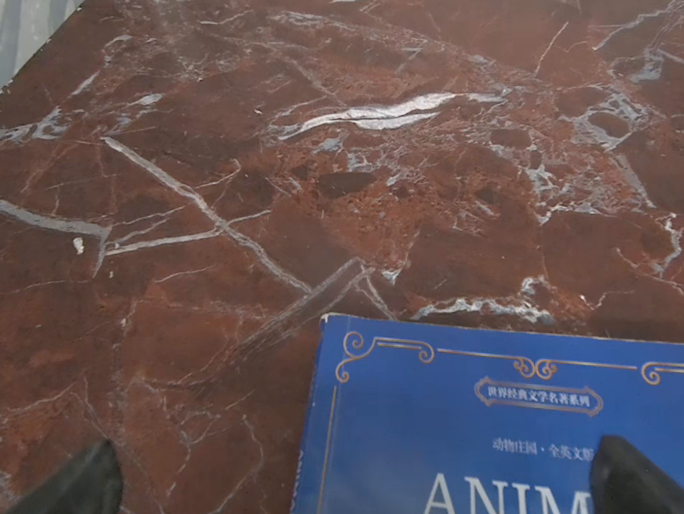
The arm brings its fingertips to the blue book @ (443, 508) by translating the gripper 26mm right, 51mm down and 22mm forward.
